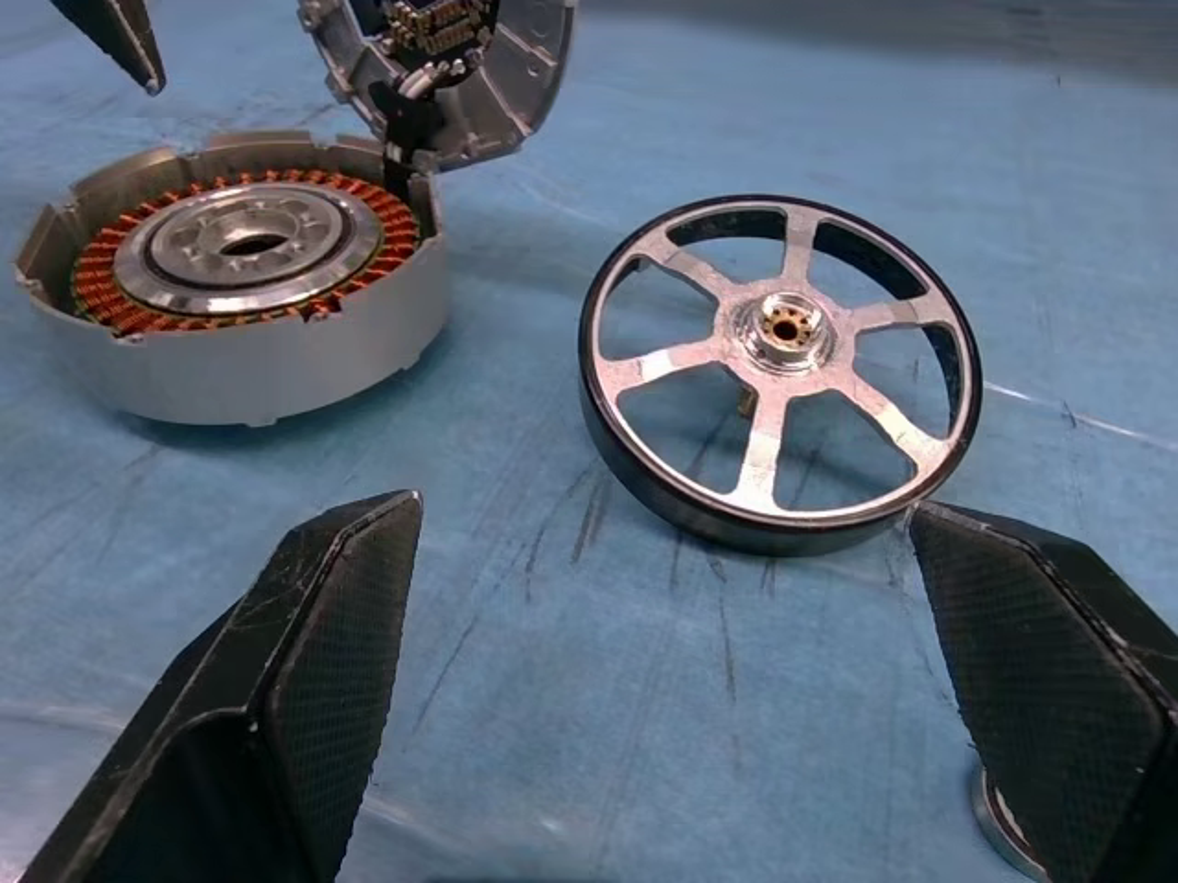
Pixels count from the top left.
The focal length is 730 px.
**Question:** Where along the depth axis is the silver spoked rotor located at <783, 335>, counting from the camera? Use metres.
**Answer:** 0.154

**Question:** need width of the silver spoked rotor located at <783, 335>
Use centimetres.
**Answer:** 8.4

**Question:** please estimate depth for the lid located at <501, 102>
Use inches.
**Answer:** 6.7

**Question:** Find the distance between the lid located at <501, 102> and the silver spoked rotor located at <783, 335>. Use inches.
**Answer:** 3.4

